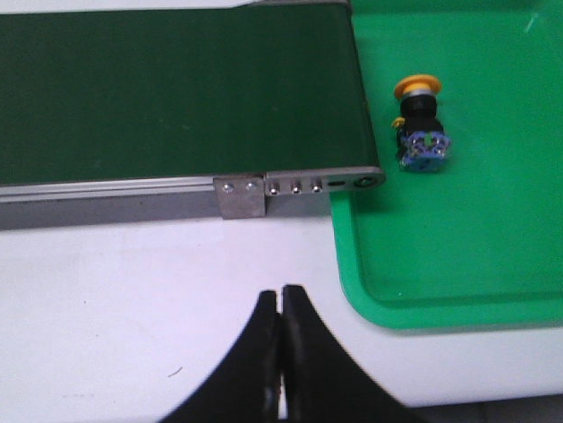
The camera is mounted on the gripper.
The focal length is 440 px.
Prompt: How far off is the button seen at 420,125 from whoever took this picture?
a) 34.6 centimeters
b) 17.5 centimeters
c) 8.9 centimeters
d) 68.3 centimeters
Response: a

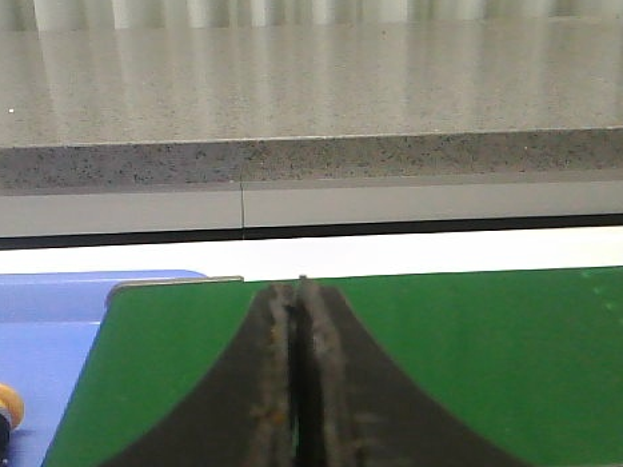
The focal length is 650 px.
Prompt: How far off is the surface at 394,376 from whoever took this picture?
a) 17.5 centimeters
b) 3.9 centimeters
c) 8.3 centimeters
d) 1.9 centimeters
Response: c

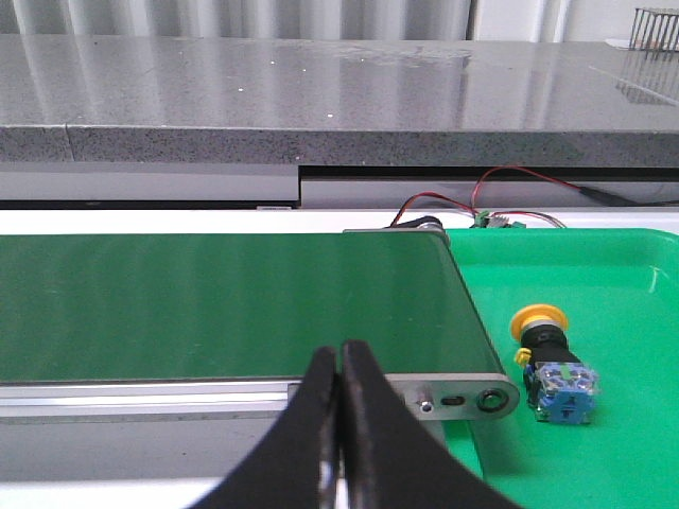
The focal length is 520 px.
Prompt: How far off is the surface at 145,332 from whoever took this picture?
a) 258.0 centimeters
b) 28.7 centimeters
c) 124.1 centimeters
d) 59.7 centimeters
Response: b

